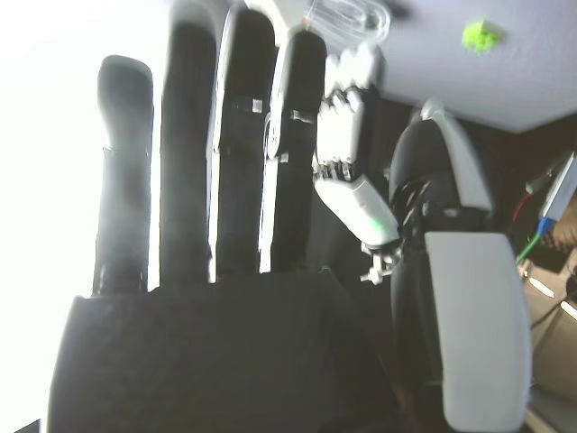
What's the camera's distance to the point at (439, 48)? About 42.1 cm.
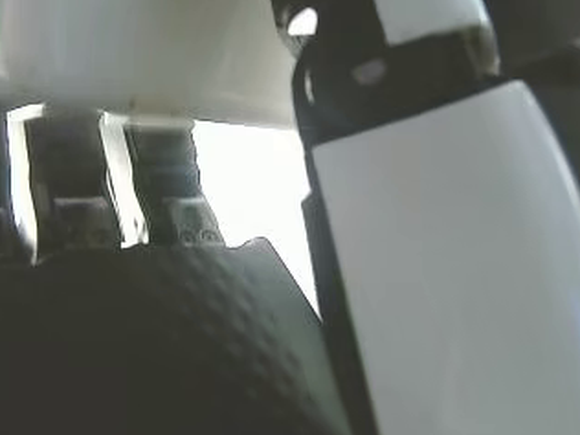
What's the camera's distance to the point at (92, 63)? About 8.2 cm.
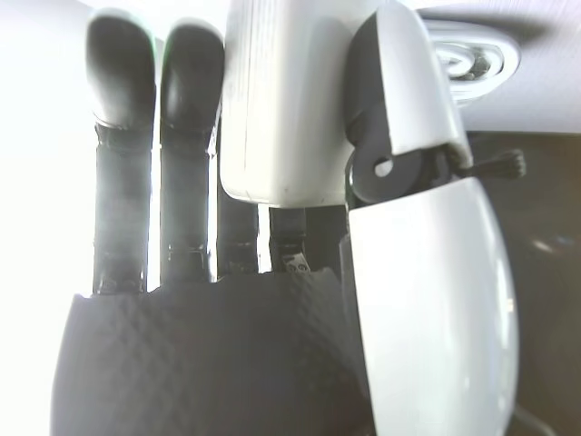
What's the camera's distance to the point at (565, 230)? About 54.7 cm.
